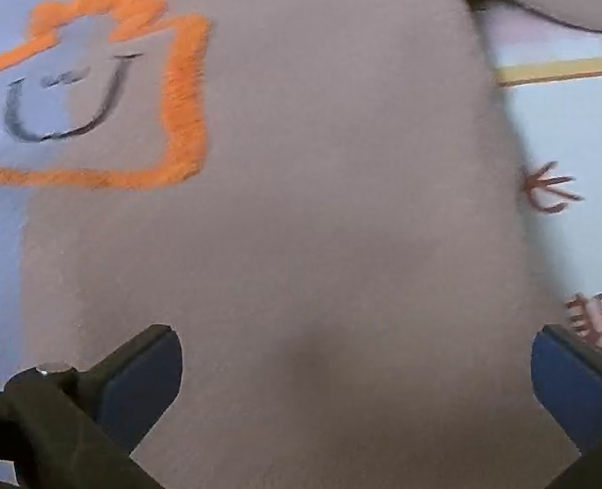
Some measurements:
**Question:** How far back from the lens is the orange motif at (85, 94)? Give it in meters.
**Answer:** ~0.287 meters.

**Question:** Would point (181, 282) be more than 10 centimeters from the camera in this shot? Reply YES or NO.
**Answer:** YES.

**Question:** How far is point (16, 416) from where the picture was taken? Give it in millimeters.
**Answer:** ~82 millimeters.

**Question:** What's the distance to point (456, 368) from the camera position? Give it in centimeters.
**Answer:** ~19.1 centimeters.

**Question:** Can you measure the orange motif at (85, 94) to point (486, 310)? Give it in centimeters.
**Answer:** ~20.1 centimeters.

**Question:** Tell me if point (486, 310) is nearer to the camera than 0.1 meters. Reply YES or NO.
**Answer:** NO.

